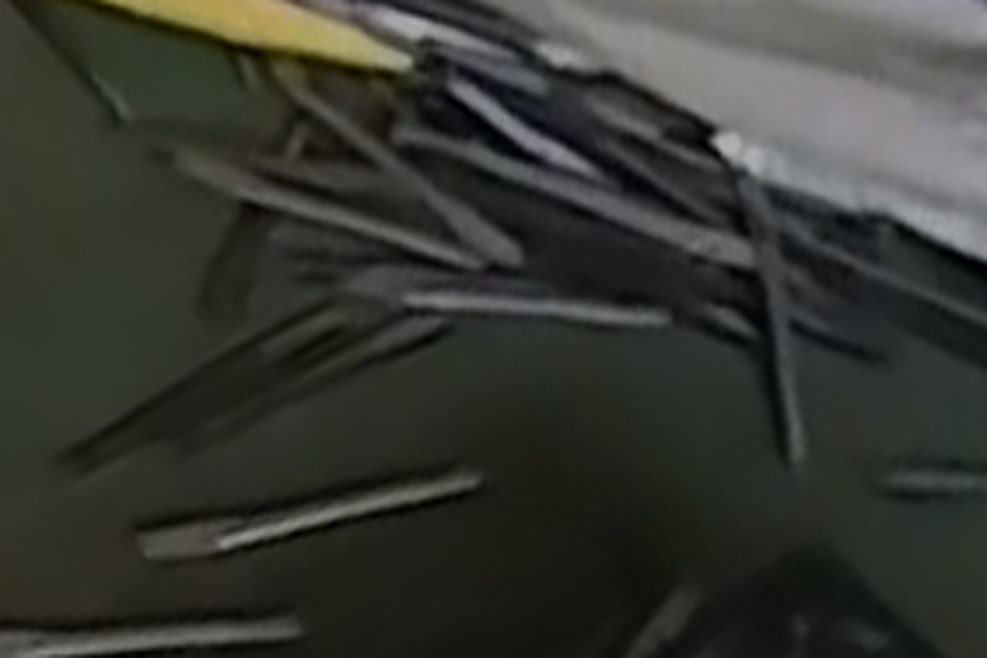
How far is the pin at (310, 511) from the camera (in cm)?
52.5
